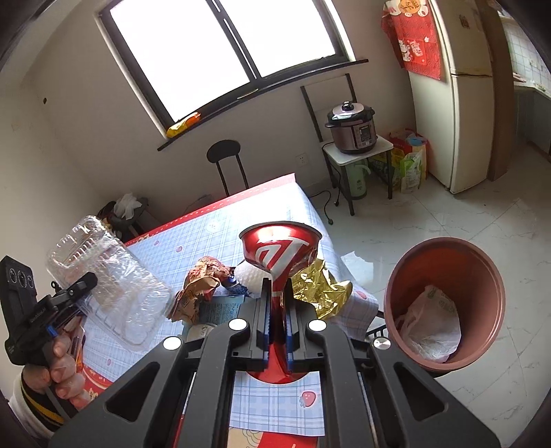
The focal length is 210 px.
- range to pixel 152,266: 0.63 m
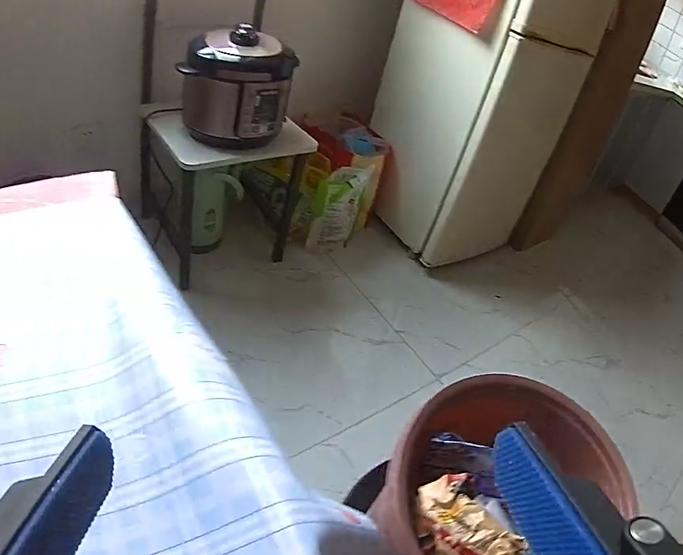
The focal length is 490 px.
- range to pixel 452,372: 1.40 m
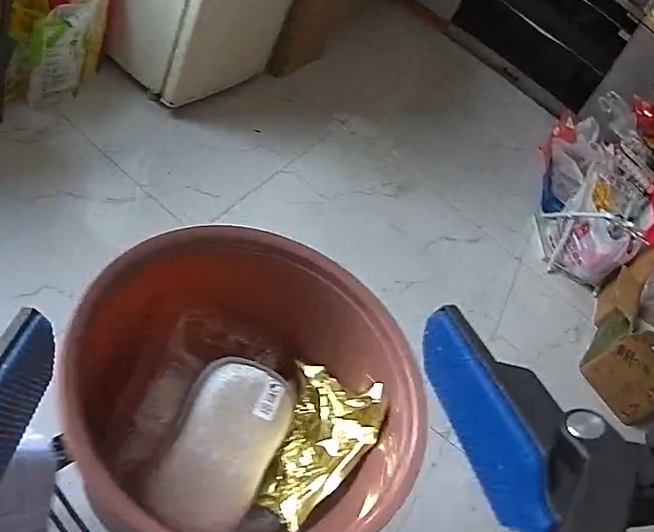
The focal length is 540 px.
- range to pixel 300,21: 1.71 m
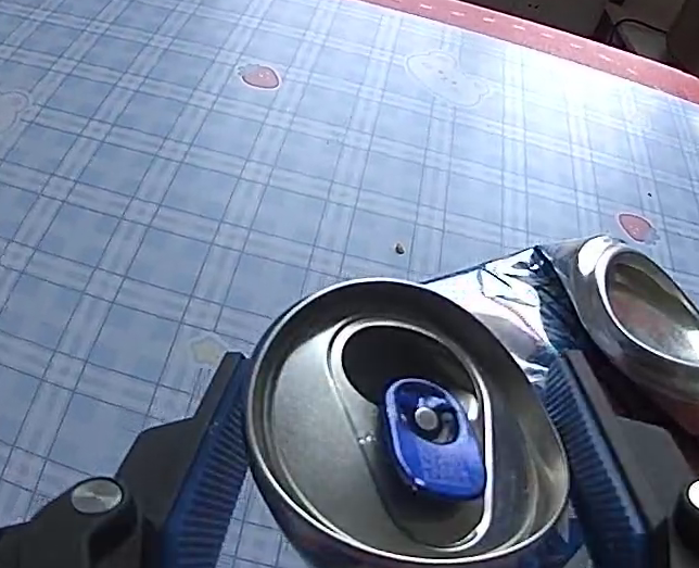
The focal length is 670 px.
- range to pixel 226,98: 0.42 m
